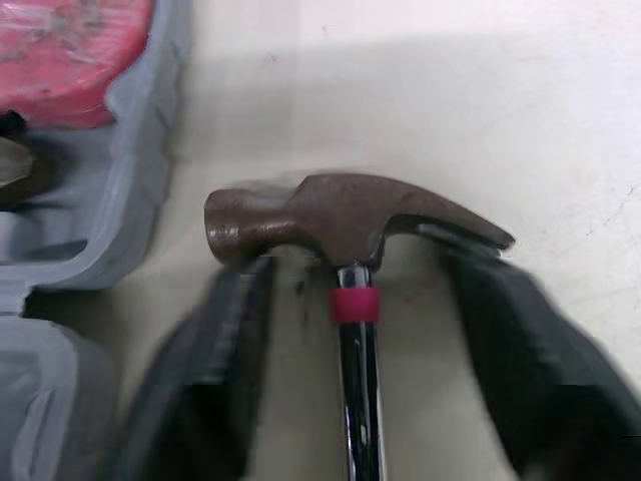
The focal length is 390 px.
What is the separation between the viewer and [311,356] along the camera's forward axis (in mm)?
94

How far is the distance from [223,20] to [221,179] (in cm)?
6.8

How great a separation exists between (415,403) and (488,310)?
27mm

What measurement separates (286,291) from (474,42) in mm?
105

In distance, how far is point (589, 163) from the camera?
0.368 ft

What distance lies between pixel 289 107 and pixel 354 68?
0.026 meters

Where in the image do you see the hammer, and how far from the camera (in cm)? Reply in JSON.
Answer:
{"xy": [350, 226], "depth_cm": 9.4}

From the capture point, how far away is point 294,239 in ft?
0.313

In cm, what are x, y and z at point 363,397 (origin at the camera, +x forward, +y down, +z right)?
(8.4, 3.3, 0.9)

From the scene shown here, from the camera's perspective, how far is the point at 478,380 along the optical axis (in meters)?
0.086

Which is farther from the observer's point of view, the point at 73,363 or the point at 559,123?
the point at 559,123

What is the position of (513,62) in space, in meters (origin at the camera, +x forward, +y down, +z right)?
(0.127, -0.059, 0.063)

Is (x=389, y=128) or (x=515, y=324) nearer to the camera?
(x=515, y=324)

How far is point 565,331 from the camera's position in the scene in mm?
69

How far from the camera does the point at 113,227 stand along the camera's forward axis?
90 millimetres

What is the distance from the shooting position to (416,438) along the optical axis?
0.278 feet

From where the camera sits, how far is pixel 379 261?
0.311ft

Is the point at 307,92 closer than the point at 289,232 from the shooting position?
No
